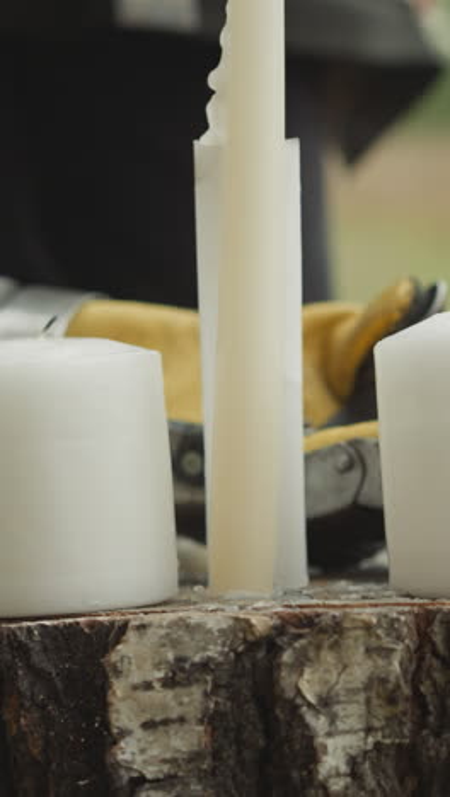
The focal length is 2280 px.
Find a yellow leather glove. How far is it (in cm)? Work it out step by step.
Location: (323, 348)
Edges: (70, 334), (421, 314)
Size in pixels = √((421 − 70)² + (334 − 314)²) = 352 px
Actual size ≈ 18.0 cm
Distance from the camera = focal length × actual size / size in pixels = 2280 × 18.0 / 352 = 116.6 cm
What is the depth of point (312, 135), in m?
1.56
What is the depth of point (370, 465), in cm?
102.6
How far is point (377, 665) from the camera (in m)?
0.84
